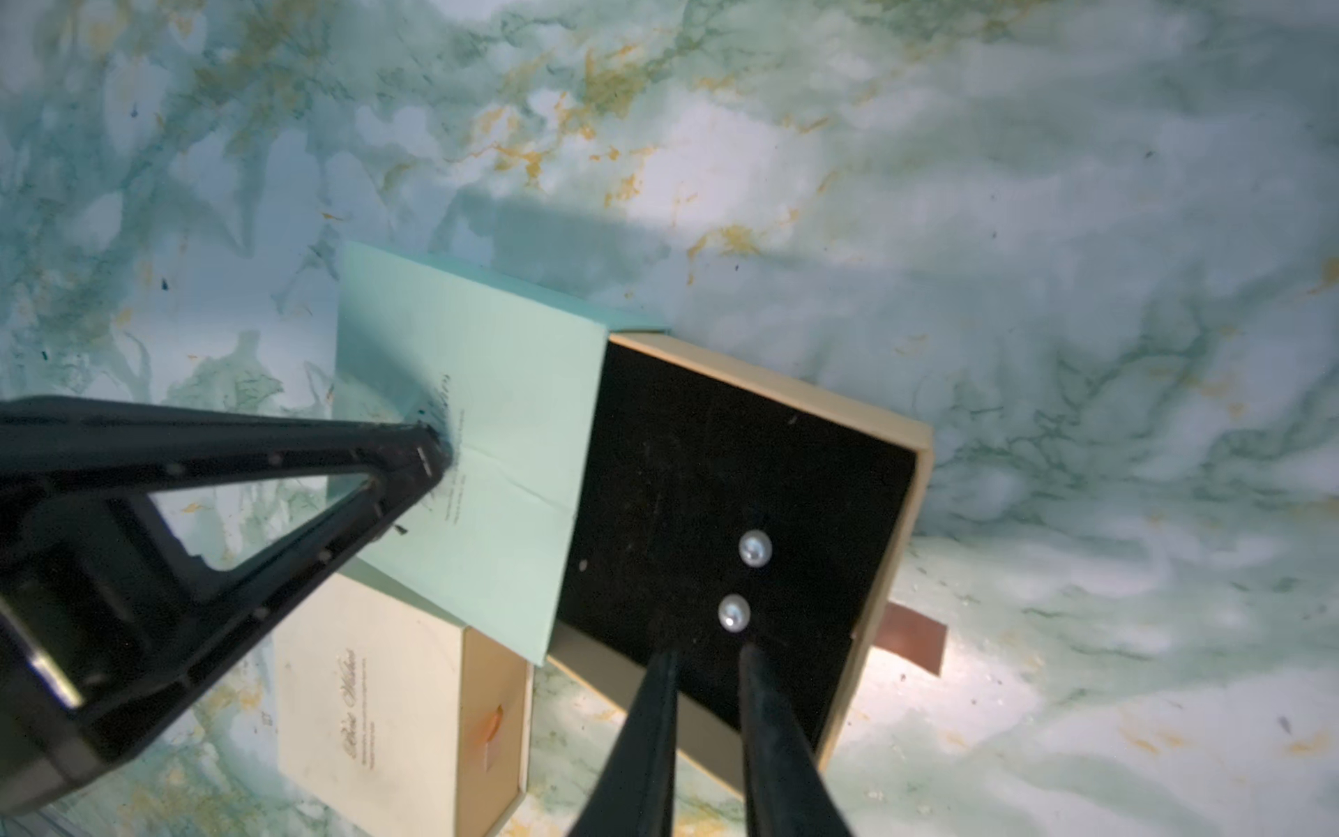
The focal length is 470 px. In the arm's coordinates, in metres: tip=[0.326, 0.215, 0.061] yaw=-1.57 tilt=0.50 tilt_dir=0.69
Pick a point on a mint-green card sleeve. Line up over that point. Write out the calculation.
Mint-green card sleeve: pixel (471, 405)
Spot straight below the gripper: (731, 613)
Gap right in the image: about -0.072 m
Gap up in the image: about 0.049 m
Image right, in the arm's axes = (cos(yaw), sin(yaw)) = (cos(-1.57), sin(-1.57)) = (0.001, -1.000)
Image up, in the arm's axes = (-sin(yaw), cos(yaw)) = (1.000, 0.001)
Move = gap right * image right + gap up * image up = -0.072 * (0.001, -1.000) + 0.049 * (1.000, 0.001) = (0.049, 0.072) m
New position = tip + move = (0.326, 0.215) + (0.049, 0.072) = (0.375, 0.287) m
Length of the move = sqrt(0.049^2 + 0.072^2) = 0.087 m
Lined up to begin with (within 0.02 m)? 0.087 >= 0.02, so no
